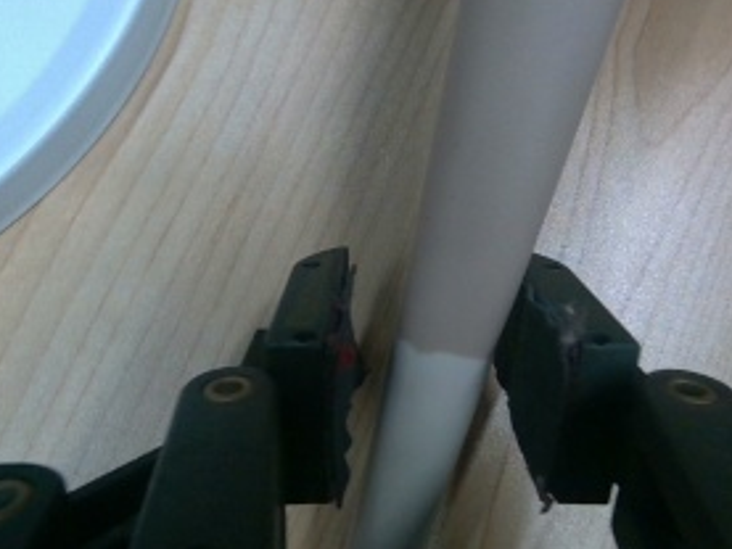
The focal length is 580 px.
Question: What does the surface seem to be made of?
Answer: It looks like wood or a wood-effect laminate.

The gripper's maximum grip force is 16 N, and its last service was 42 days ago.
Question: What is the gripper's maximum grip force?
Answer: 16 N

Question: Estimate the distance between the camera and pixel x=458, y=128. Don't use digits.
Answer: Six centimetres

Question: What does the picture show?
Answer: A black two-jawed gripper is positioned around a long, pale, two-toned rod-like object above a light wood-grain surface, with part of a rounded pale blue item in the corner.

Question: Please tell me the depth of the handle @ x=513, y=133 as seen from the camera. Don't use digits.
Answer: Six centimetres

Question: Find the distance between pixel x=384, y=236 and the camera. Don't use digits.
Answer: Twelve centimetres

Question: Along the viewing direction, how far away is pixel x=17, y=270? Don't use digits.
Answer: Twelve centimetres

